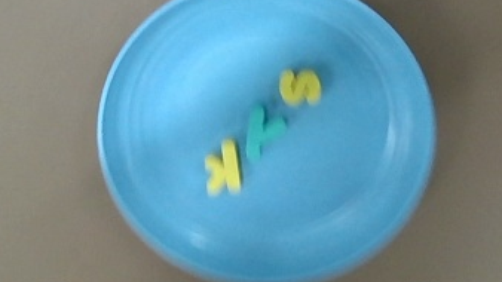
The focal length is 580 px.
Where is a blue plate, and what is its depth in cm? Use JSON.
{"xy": [334, 175], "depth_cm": 36.2}
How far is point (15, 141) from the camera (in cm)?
36.2
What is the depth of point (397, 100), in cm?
34.3
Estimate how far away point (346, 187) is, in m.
0.364
